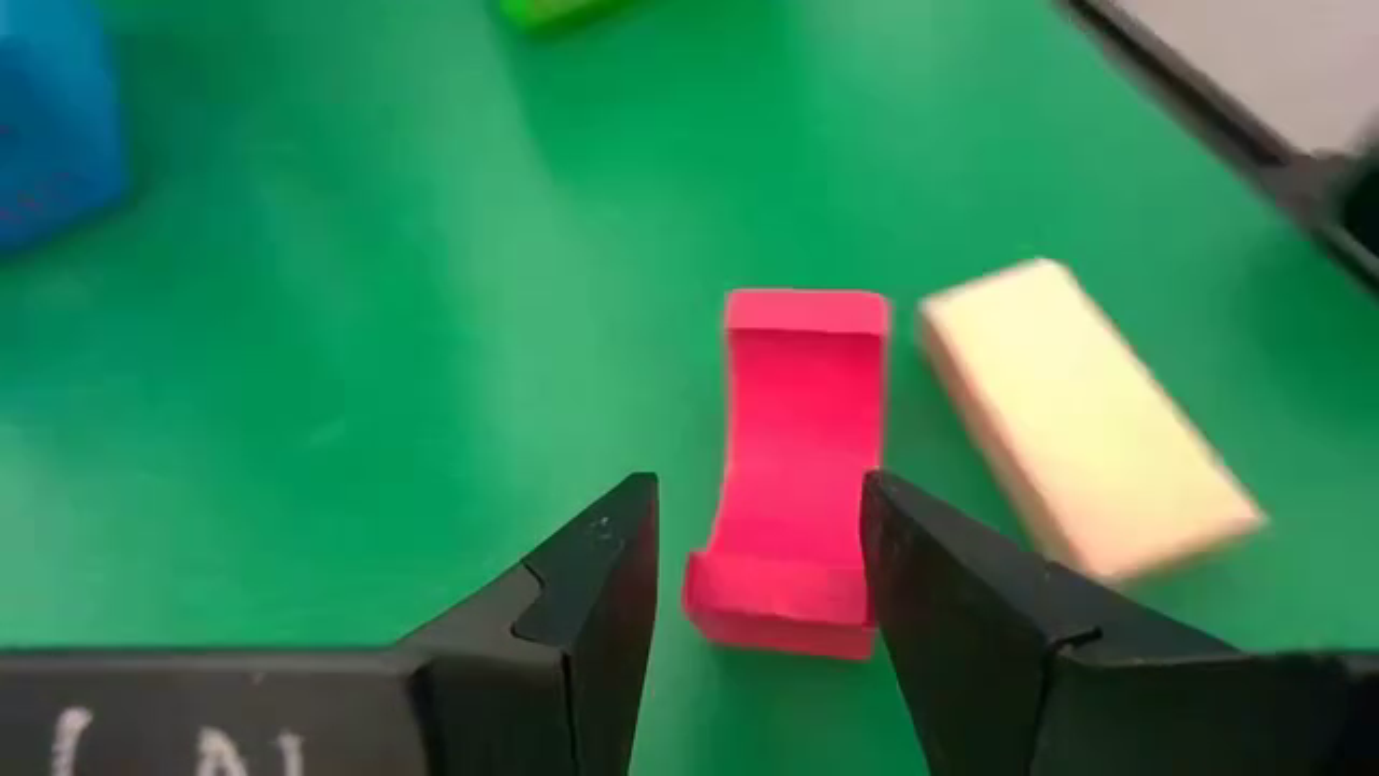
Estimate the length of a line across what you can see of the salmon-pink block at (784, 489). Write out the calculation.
True size ≈ 6.6 cm
Edges: (777, 650), (794, 291)
Size in the image = √((794 − 777)² + (650 − 291)²) = 359 px
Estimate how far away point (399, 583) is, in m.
0.152
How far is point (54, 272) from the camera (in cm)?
22.0
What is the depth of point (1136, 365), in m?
0.131
